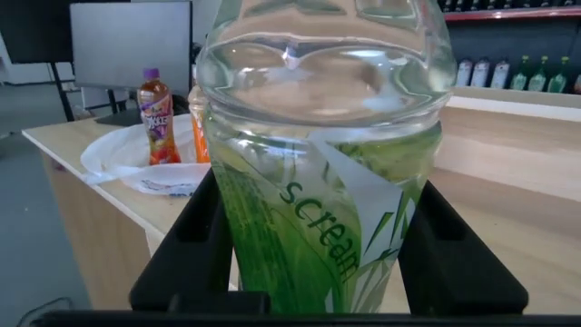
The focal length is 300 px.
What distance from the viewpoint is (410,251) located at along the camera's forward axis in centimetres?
9.1

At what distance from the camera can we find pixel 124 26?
99.4 centimetres

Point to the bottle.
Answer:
(318, 182)

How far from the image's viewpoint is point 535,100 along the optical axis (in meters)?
0.46

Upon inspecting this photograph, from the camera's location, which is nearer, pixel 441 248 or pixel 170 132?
pixel 441 248

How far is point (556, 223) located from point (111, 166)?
760 millimetres

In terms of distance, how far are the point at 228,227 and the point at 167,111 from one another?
1.843ft

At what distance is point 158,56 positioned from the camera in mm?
954

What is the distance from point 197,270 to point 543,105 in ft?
1.75

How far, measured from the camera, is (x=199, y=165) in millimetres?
541

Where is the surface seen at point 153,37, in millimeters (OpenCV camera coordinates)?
(-435, -402, 950)

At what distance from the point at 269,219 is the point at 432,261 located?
0.142ft

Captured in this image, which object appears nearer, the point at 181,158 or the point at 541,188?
the point at 541,188

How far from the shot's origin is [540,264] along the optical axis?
36.4 cm

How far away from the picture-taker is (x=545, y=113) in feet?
1.39

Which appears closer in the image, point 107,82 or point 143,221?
point 143,221

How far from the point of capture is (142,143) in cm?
66.4

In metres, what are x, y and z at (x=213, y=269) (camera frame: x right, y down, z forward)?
(-0.019, 0.027, 0.075)
